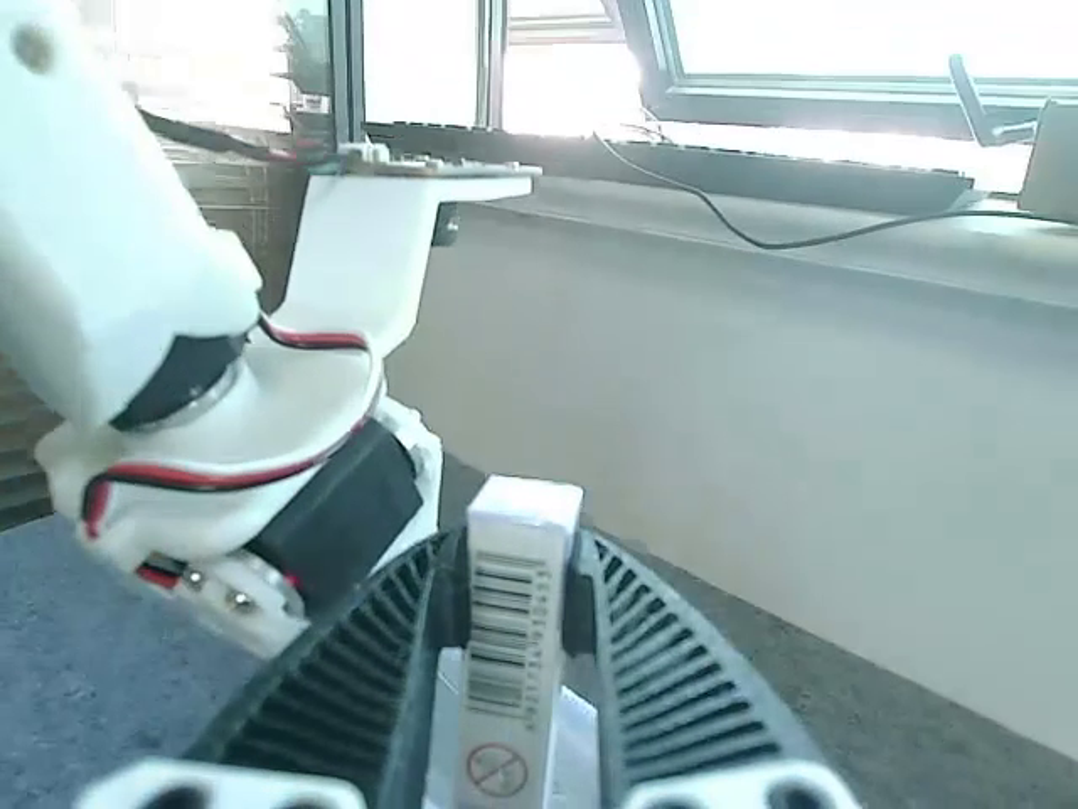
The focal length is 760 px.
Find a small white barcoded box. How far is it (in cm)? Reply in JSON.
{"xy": [522, 521], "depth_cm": 11.6}
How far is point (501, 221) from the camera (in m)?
0.58
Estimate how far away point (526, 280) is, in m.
0.59
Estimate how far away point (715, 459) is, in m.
0.52
